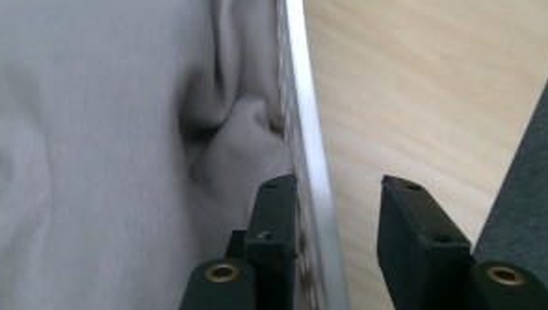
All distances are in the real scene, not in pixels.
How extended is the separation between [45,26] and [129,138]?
7.2 centimetres

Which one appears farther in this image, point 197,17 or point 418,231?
point 197,17

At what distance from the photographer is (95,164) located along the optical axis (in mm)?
187

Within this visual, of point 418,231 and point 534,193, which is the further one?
point 534,193

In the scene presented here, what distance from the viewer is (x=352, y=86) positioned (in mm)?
222

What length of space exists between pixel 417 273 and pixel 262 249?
2.9 centimetres

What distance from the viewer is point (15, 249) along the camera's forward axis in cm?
18.9

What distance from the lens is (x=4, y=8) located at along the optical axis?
20.6 centimetres

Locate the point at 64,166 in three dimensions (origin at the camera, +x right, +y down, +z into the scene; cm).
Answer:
(-9.5, 0.5, 18.9)

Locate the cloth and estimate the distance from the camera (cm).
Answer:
(91, 186), 18.5 cm

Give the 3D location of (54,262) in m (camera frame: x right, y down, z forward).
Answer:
(-0.098, 0.048, 0.183)

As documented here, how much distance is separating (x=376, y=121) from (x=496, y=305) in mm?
163

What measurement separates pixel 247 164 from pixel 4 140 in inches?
4.62

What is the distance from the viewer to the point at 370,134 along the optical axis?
8.30 inches

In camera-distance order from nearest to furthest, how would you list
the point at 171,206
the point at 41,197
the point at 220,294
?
the point at 220,294 < the point at 171,206 < the point at 41,197

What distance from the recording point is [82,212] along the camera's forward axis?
0.18 metres

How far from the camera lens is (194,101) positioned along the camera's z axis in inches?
7.88

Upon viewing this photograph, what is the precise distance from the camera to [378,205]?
0.645 feet
